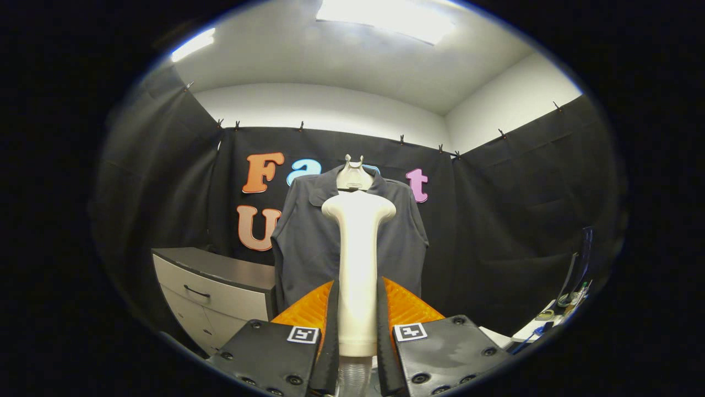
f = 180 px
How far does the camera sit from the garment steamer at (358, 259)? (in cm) 14.1 centimeters.
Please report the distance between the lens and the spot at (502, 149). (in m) 0.944 meters.
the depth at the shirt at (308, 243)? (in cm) 47.7 centimeters.
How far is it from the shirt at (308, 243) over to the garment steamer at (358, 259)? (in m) 0.368 meters.
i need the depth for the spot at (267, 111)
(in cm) 166.4 centimeters.
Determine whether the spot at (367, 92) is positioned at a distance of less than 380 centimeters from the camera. Yes.
